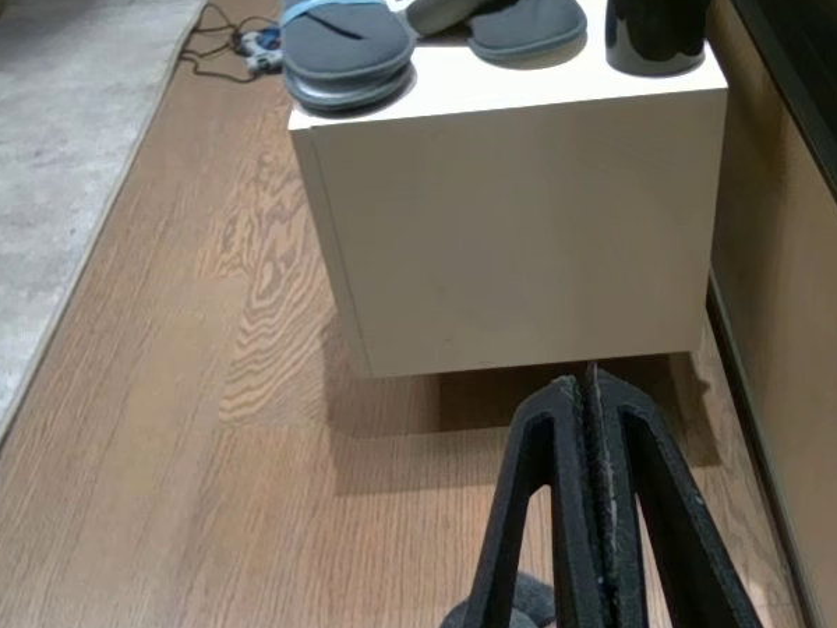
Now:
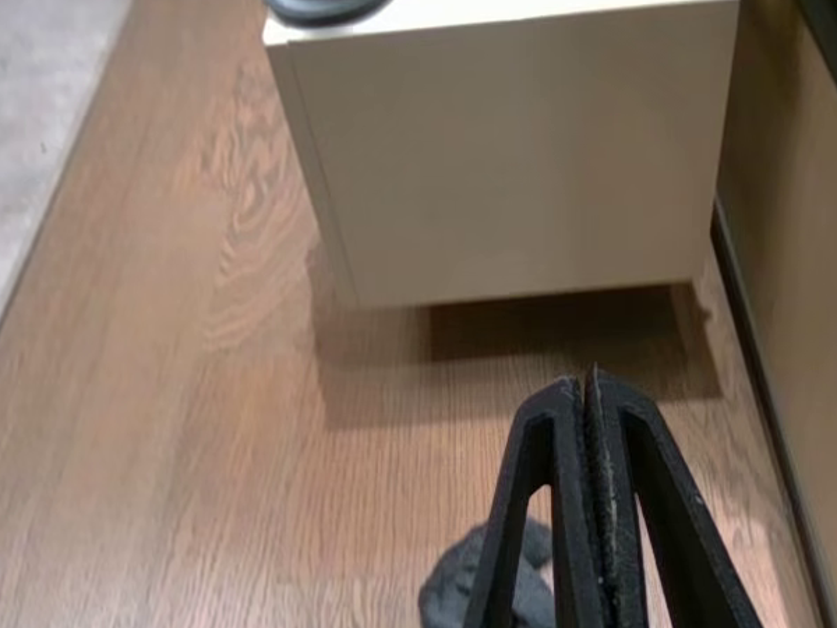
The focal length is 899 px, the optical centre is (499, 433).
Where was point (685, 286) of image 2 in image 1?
[683, 358]
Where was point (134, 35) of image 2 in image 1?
[162, 128]
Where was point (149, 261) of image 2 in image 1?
[170, 336]
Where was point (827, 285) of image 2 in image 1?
[816, 351]
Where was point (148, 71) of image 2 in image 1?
[174, 161]
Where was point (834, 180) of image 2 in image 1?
[819, 254]
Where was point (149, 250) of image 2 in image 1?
[171, 325]
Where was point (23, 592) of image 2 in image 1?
out of view
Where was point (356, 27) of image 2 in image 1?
[374, 115]
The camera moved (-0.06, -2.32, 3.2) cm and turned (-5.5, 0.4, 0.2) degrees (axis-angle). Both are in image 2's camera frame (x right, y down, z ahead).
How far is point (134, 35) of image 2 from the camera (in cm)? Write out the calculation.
In image 1: (162, 128)
Lens distortion: small
Corrected for the turn = (162, 128) rotated by (5.5, -0.4, -0.2) degrees = (140, 28)
Parallax in y = 28 - 35 = -7 px, too small to triangulate
Estimated depth: about 152.9 cm
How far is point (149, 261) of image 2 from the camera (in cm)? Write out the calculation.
In image 1: (170, 336)
Lens distortion: small
Corrected for the turn = (170, 336) rotated by (5.5, -0.4, -0.2) degrees = (157, 248)
Parallax in y = 248 - 261 = -13 px
Pixels from centre = 248 - 433 = -185 px
Depth = (focal length * move down - pixels from centre * move ahead) / parallax = (899 * (-2.32) - (-185) * 3.2) / (-13) = (-2085.68 - (-592)) / (-13) = -1493.68 / (-13) = 114.9 cm
